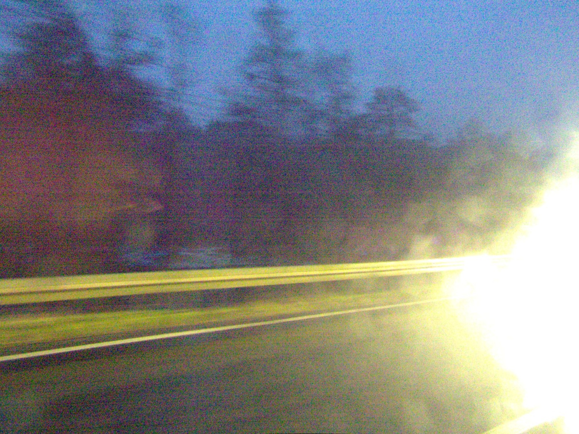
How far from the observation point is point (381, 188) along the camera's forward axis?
131 feet

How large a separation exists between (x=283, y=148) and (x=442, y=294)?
21664 millimetres

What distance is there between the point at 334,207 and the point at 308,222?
14.5ft

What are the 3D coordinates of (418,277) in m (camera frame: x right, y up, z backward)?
(3.01, -1.38, -8.18)

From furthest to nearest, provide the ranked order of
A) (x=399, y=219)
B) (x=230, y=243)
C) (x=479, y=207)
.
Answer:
(x=479, y=207)
(x=399, y=219)
(x=230, y=243)

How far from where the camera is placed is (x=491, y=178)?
1644 inches

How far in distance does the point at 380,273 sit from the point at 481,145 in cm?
4234

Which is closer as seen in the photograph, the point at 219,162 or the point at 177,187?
the point at 219,162

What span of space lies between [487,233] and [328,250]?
32287 mm

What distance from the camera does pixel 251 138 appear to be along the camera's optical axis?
23.3 metres

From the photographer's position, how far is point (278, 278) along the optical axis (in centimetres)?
629

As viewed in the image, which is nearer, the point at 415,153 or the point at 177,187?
the point at 177,187

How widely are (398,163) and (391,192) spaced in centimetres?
464

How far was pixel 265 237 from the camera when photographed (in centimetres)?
3324

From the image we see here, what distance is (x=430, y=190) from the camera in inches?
1565

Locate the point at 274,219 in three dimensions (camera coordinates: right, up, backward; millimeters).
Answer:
(-959, -150, -23411)

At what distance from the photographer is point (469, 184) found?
147 feet

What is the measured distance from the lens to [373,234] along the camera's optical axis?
4528 centimetres

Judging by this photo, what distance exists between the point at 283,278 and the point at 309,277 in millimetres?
560

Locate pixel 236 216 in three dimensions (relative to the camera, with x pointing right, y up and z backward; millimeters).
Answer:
(-4374, 20, -30036)

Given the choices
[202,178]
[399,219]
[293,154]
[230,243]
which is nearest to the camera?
[202,178]

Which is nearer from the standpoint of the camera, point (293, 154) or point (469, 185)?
point (293, 154)

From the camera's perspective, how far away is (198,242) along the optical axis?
6145 mm
